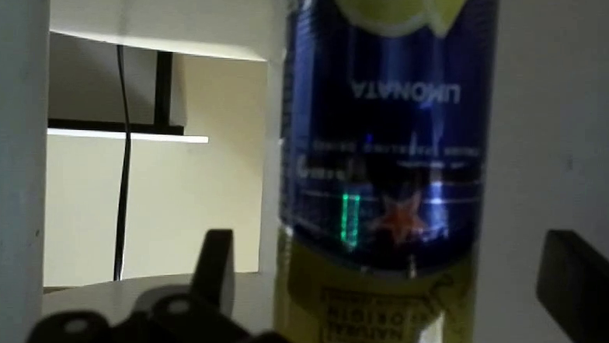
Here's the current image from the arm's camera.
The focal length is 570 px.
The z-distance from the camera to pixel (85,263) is 2.3 m.
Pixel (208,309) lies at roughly 0.1 m from the camera.
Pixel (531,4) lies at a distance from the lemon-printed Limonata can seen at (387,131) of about 0.1 m.
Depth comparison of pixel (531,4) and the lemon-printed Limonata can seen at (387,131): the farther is pixel (531,4).
